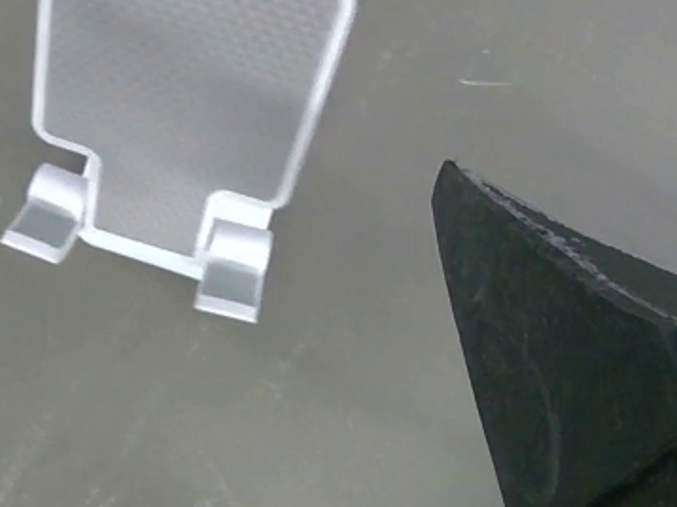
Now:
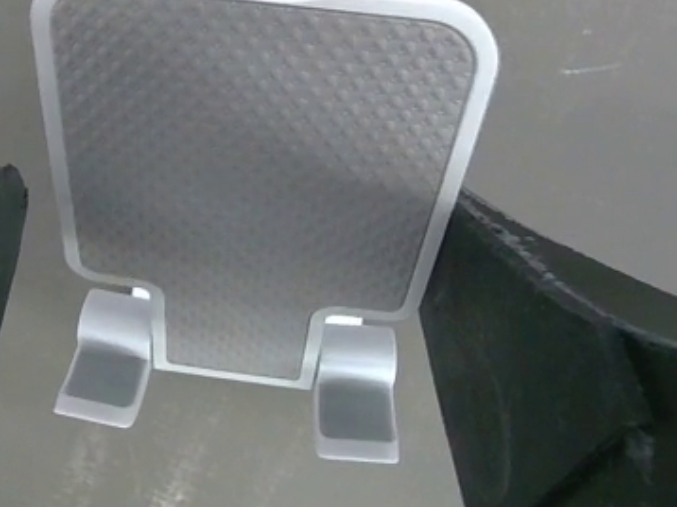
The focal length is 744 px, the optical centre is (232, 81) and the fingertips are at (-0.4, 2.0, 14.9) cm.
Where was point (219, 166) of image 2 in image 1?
[156, 59]
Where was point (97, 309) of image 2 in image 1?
[47, 177]
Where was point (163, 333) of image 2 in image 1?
[94, 199]
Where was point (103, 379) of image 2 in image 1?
[43, 227]
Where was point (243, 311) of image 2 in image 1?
[157, 184]
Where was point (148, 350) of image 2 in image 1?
[80, 215]
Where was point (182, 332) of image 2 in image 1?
[109, 198]
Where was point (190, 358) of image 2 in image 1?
[111, 222]
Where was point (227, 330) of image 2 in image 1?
[143, 199]
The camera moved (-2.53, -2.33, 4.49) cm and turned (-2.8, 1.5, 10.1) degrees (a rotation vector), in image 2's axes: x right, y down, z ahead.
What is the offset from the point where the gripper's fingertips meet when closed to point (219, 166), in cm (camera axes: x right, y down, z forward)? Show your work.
Same point in image 1: (156, 59)
Lens distortion: small
Without the rotation = (156, 59) rotated by (2.8, -1.5, -10.1) degrees = (130, 38)
Parallax in y = 38 - 166 = -128 px
Pixels from centre = 38 - 81 = -43 px
Depth = (focal length * move down - pixels from centre * move ahead) / parallax = (744 * (-2.33) - (-43) * 4.49) / (-128) = (-1733.52 - (-193.07)) / (-128) = -1540.45 / (-128) = 12.0 cm
Right of the camera = (x - centre x) * depth / focal length = (219 - 232) * 12.0 / 744 = -0.2 cm
Down from the camera = (y - centre y) * depth / focal length = (166 - 81) * 12.0 / 744 = 1.4 cm
Offset = (right, down, depth) - fingertips = (-0.2, 1.4, 12.0) - (-0.4, 2.0, 14.9) = (0.2, -0.6, -2.9) cm
Between the fingers? no
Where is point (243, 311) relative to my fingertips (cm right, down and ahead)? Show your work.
Same point in image 1: (157, 184)
Lens distortion: small
Without the rotation = (157, 184) rotated by (2.8, -1.5, -10.1) degrees = (154, 161)
Parallax in y = 161 - 311 = -150 px
Pixels from centre = 161 - 81 = 80 px
Depth = (focal length * move down - pixels from centre * move ahead) / parallax = (744 * (-2.33) - 80 * 4.49) / (-150) = (-1733.52 - 359.2) / (-150) = -2092.72 / (-150) = 14.0 cm
Right of the camera = (x - centre x) * depth / focal length = (243 - 232) * 14.0 / 744 = 0.2 cm
Down from the camera = (y - centre y) * depth / focal length = (311 - 81) * 14.0 / 744 = 4.3 cm
Offset = (right, down, depth) - fingertips = (0.2, 4.3, 14.0) - (-0.4, 2.0, 14.9) = (0.6, 2.3, -0.9) cm
Between the fingers? yes
